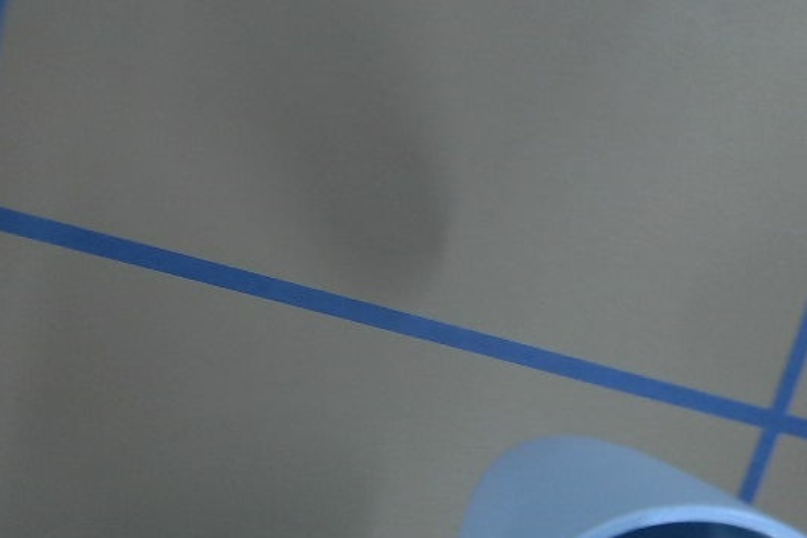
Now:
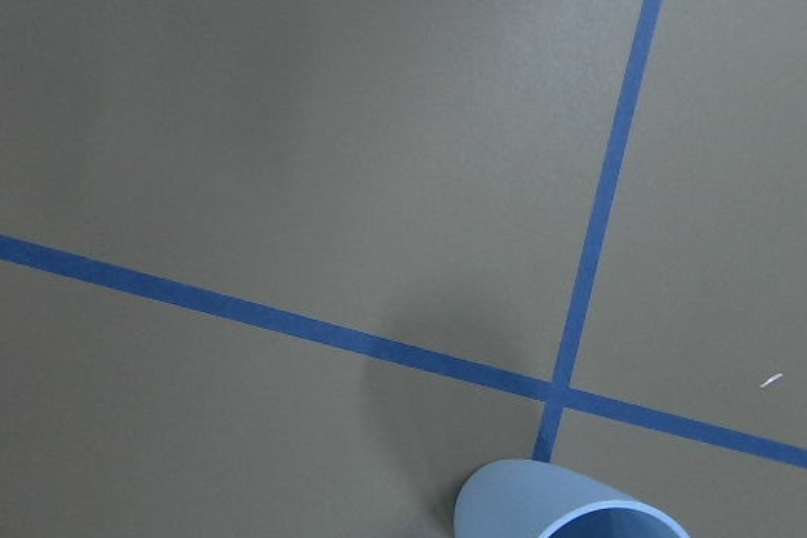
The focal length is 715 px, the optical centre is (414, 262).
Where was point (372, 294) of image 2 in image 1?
[604, 327]
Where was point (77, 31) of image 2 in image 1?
[329, 73]
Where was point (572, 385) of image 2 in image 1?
[791, 412]
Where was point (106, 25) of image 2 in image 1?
[356, 65]
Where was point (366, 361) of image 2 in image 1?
[595, 391]
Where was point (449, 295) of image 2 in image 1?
[679, 327]
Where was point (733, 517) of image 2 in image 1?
out of view
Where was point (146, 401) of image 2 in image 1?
[394, 428]
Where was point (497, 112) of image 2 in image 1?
[740, 139]
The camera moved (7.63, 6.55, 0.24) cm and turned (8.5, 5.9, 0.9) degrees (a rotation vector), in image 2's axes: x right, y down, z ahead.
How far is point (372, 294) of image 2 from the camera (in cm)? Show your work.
Match in image 1: (604, 327)
Lens distortion: small
Corrected for the turn = (604, 327) rotated by (-8.5, -5.9, -0.9) degrees = (532, 431)
Parallax in x = 532 - 372 = 160 px
Pixels from centre = 532 - 414 = 118 px
Depth = (focal length * move right - pixels from centre * move ahead) / parallax = (715 * 7.63 - 118 * 0.24) / 160 = (5455.45 - 28.32) / 160 = 5427.13 / 160 = 33.9 cm
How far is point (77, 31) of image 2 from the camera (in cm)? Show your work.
Match in image 1: (329, 73)
Lens distortion: small
Corrected for the turn = (329, 73) rotated by (-8.5, -5.9, -0.9) degrees = (254, 183)
Parallax in x = 254 - 77 = 177 px
Pixels from centre = 254 - 414 = -160 px
Depth = (focal length * move right - pixels from centre * move ahead) / parallax = (715 * 7.63 - (-160) * 0.24) / 177 = (5455.45 - (-38.4)) / 177 = 5493.85 / 177 = 31.0 cm
